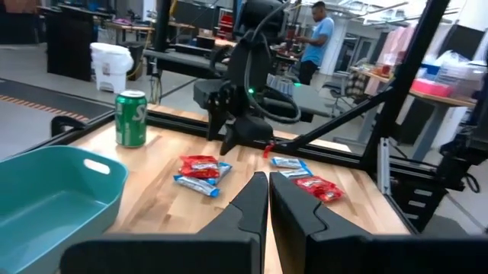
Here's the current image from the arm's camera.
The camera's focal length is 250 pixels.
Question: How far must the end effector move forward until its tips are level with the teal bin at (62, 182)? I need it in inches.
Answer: Still 9.4 inches.

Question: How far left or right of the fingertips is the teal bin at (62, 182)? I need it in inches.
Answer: That's 11.7 inches to the left.

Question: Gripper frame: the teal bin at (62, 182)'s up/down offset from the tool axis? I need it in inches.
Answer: I'd say 5.4 inches down.

